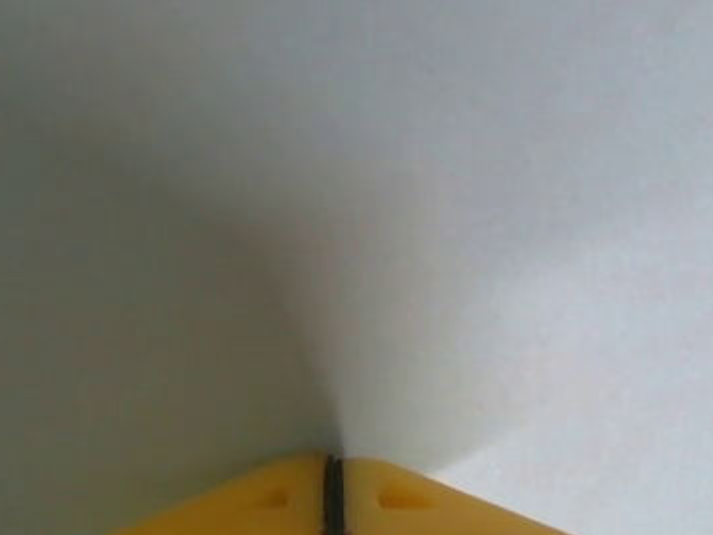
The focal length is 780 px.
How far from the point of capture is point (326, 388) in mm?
91

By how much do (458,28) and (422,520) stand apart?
0.161 feet

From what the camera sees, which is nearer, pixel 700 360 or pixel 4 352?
pixel 4 352

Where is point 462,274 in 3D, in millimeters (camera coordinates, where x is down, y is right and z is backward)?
(1, 12, -92)

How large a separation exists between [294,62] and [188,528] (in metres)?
0.045

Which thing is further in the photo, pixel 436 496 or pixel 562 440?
pixel 562 440

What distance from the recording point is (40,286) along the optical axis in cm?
7.5

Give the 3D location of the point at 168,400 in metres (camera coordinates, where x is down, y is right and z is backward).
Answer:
(0.014, -0.020, -0.084)

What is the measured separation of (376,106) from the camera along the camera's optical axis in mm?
81

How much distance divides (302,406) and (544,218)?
0.118 feet

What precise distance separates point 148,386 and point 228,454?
0.043 feet

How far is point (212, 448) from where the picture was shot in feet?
0.290

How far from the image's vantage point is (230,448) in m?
0.089

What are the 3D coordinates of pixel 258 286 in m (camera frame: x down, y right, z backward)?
(0.002, -0.011, -0.083)

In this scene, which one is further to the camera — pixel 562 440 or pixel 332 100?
pixel 562 440

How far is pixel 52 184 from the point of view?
0.234 ft

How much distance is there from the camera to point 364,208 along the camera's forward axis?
84mm

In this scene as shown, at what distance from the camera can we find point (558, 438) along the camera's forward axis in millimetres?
108

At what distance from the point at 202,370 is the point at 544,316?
43 millimetres

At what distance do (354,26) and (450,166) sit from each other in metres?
0.019

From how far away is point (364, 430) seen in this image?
0.095 meters
